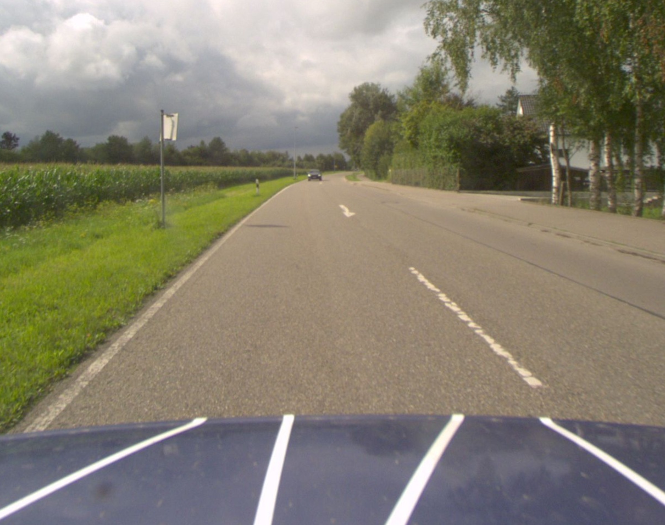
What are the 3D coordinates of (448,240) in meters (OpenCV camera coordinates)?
(2.38, -0.50, 10.76)

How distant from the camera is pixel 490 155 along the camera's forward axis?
25.3 metres

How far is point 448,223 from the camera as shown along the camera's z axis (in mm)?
13808

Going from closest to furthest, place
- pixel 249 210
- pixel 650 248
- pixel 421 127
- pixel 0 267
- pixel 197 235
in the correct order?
pixel 0 267 → pixel 650 248 → pixel 197 235 → pixel 249 210 → pixel 421 127

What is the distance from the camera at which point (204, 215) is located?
16732 millimetres

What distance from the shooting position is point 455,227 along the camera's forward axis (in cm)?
1281

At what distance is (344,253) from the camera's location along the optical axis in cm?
928

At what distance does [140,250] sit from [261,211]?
9.02 metres

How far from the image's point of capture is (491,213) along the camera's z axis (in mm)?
15174

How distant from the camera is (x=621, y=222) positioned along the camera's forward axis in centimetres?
1278

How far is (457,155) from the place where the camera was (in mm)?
25164

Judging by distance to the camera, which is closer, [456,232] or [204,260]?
[204,260]

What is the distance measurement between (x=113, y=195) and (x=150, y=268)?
15932mm

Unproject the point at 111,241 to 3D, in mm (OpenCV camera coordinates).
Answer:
(-5356, -496, 11775)

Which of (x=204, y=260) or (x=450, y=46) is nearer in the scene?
(x=204, y=260)

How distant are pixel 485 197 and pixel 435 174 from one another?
8.34 m

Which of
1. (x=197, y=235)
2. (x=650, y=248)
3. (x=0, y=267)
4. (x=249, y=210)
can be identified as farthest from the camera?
(x=249, y=210)

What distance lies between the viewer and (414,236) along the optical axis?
11.3 metres

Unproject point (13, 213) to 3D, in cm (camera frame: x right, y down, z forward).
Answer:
(-951, -141, 1413)

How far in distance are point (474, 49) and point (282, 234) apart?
743 centimetres

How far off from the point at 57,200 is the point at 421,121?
23530 millimetres

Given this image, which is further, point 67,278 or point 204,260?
point 204,260

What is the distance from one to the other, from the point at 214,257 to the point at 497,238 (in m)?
5.90
